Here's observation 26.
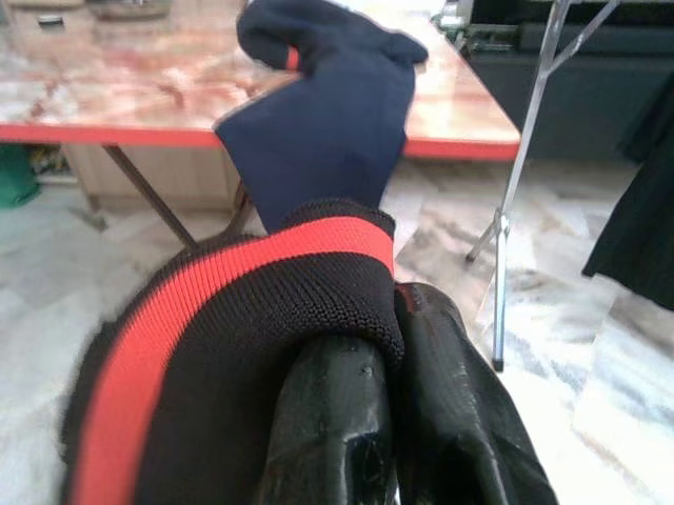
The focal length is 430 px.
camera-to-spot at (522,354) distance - 1115 millimeters
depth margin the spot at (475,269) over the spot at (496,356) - 317 millimeters
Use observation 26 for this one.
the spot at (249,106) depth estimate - 404 millimeters
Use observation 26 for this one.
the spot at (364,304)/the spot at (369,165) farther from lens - The spot at (369,165)
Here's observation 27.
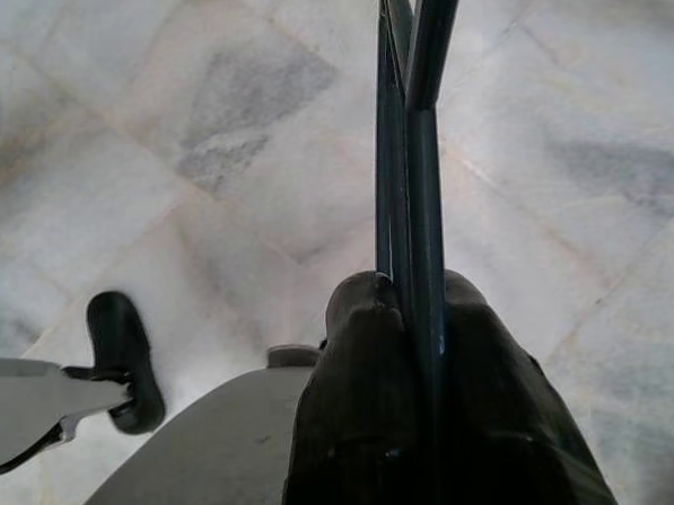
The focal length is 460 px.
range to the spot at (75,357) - 630 millimeters
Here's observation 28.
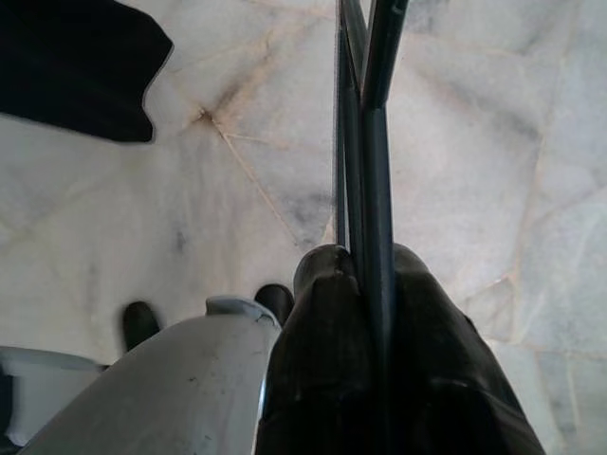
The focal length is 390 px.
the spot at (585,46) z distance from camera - 638 millimeters
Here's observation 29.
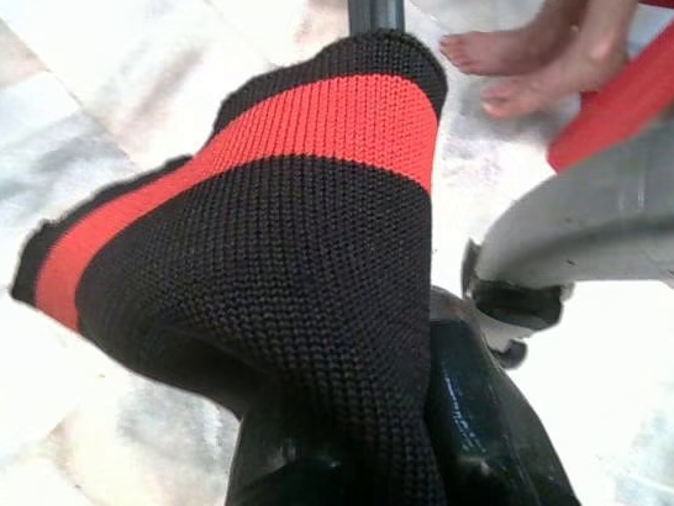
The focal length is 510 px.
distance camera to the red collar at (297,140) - 66 millimeters
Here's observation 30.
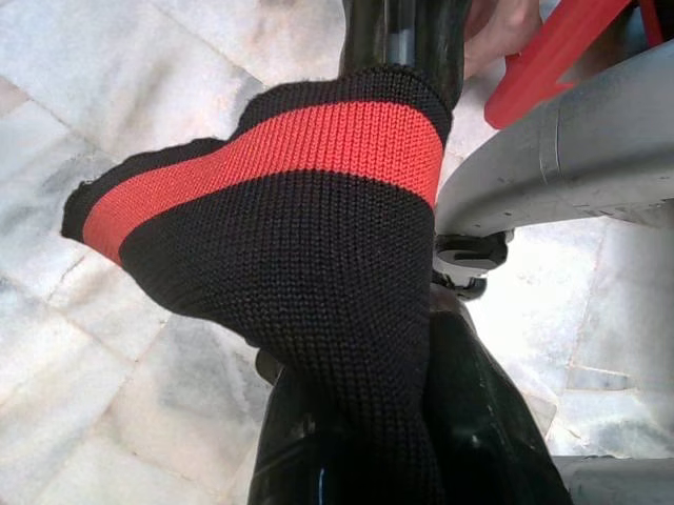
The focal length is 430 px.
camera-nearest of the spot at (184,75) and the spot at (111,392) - The spot at (111,392)
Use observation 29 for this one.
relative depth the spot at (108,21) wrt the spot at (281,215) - 864 millimeters
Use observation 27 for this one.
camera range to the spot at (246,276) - 616 millimeters
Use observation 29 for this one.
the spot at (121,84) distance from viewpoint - 886 millimeters
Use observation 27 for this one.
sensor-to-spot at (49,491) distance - 629 millimeters
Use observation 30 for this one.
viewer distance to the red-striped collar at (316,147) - 63 millimeters
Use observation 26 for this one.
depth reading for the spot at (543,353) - 1120 millimeters
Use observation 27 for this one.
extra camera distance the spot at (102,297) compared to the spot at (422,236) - 543 millimeters
